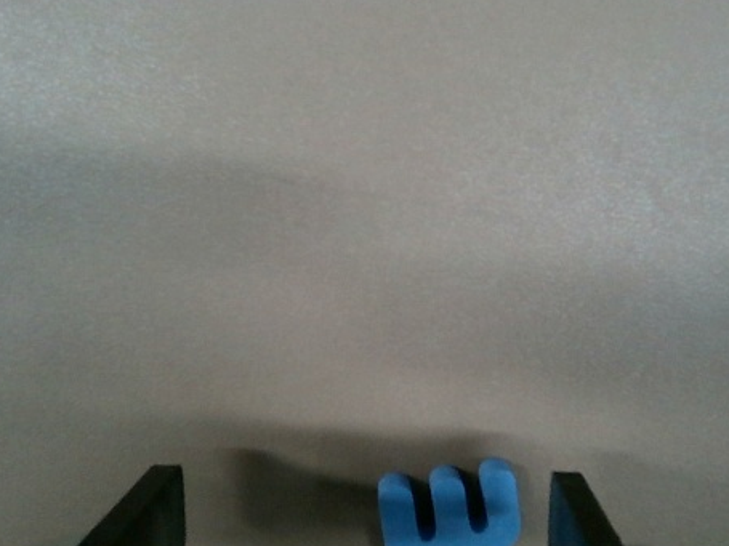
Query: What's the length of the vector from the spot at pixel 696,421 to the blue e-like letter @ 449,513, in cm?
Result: Around 7.3 cm.
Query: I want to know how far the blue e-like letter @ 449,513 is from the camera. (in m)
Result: Its depth is about 0.163 m.
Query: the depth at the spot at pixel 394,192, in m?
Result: It's 0.159 m away.
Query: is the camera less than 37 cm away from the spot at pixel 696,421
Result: Yes.
